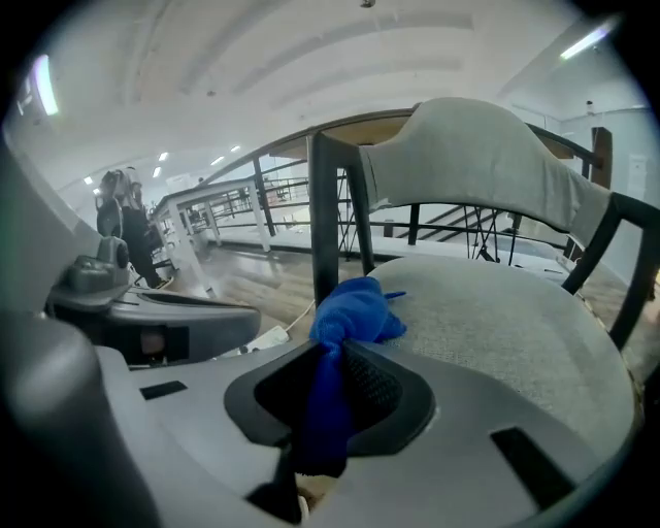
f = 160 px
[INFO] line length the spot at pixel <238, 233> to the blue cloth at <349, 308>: 2.357 m.
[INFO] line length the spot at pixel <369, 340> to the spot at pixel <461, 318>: 0.110 m.
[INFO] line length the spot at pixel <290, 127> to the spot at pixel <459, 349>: 6.361 m.
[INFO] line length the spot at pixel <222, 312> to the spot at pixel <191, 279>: 1.744 m.
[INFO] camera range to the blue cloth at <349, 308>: 0.115 m.
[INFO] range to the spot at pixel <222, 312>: 0.084 m.
